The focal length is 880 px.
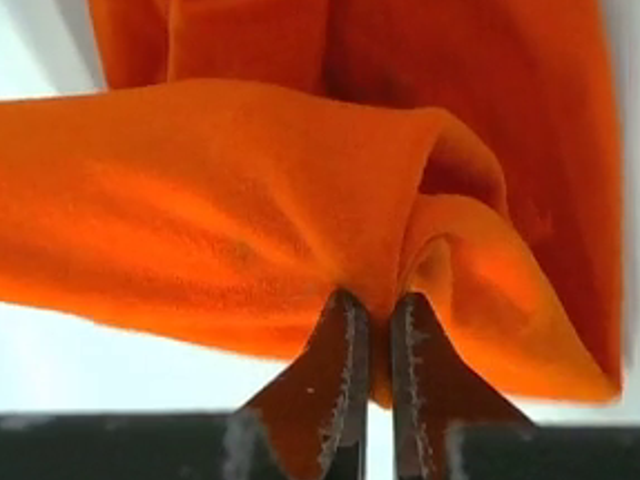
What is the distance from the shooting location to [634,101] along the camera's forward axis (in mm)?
228

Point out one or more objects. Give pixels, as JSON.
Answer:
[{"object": "cloth", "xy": [268, 70]}]

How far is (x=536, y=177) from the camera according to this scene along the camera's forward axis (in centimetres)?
24.7

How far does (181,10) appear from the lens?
0.245 m

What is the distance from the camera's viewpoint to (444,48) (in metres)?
0.237

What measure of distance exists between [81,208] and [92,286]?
1.7cm

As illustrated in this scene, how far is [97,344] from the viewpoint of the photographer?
0.465 metres

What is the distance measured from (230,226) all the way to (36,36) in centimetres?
21.5

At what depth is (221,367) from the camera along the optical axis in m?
0.413

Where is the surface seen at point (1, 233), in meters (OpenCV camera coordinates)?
(-0.070, -0.002, 0.193)

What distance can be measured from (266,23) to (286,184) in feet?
0.288

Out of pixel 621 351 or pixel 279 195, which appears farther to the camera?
pixel 621 351

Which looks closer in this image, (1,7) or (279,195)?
(279,195)

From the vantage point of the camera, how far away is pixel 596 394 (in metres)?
0.275

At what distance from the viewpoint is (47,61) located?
35.6 centimetres

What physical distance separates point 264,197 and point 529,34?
98mm

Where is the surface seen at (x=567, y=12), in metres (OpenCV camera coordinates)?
(0.065, -0.060, 0.217)
